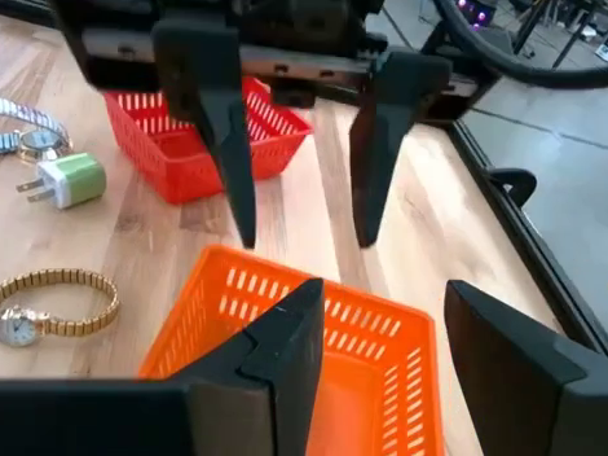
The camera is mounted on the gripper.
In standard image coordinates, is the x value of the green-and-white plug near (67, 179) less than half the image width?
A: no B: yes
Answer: B
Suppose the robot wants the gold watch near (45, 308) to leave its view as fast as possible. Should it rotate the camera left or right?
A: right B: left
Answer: A
